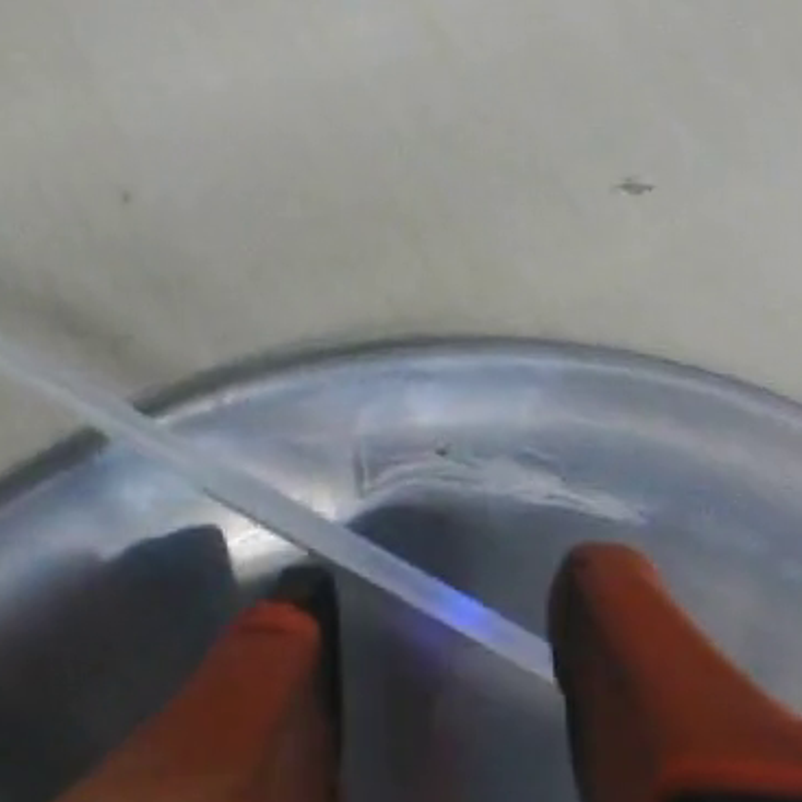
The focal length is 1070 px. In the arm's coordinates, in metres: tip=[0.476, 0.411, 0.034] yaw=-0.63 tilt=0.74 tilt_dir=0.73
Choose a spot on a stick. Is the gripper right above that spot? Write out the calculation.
Stick: at (186, 464)
Spot straight below the gripper: (397, 683)
Gap right in the image: about -0.033 m
Gap up in the image: about 0.029 m
Image right, in the arm's axes = (cos(yaw), sin(yaw)) = (cos(-0.63), sin(-0.63)) = (0.808, -0.589)
Image up, in the arm's axes = (-sin(yaw), cos(yaw)) = (0.589, 0.808)
Move = gap right * image right + gap up * image up = -0.033 * (0.808, -0.589) + 0.029 * (0.589, 0.808) = (-0.010, 0.043) m
New position = tip + move = (0.476, 0.411) + (-0.010, 0.043) = (0.466, 0.454) m
Length of the move = sqrt((-0.010)^2 + 0.043^2) = 0.044 m
Lined up (within 0.02 m)? 0.044 >= 0.02, so no
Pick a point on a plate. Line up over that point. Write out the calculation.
Plate: at (730, 464)
Spot straight below the gripper: (397, 683)
Gap right in the image: about 0.054 m
Gap up in the image: about 0.036 m
Image right, in the arm's axes = (cos(yaw), sin(yaw)) = (cos(-0.63), sin(-0.63)) = (0.808, -0.589)
Image up, in the arm's axes = (-sin(yaw), cos(yaw)) = (0.589, 0.808)
Move = gap right * image right + gap up * image up = 0.054 * (0.808, -0.589) + 0.036 * (0.589, 0.808) = (0.065, -0.003) m
New position = tip + move = (0.476, 0.411) + (0.065, -0.003) = (0.541, 0.408) m
Length of the move = sqrt(0.065^2 + (-0.003)^2) = 0.065 m
Already lined up (within 0.02 m)? 0.065 >= 0.02, so no
